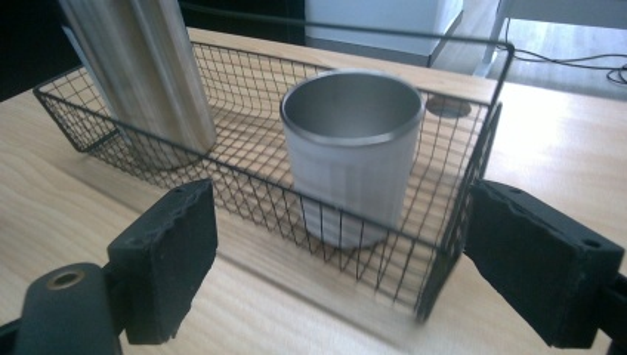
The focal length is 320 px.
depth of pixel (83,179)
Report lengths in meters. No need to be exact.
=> 0.32
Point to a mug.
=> (348,148)
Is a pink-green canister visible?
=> no
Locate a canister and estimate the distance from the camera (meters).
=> (141,65), 0.25 meters
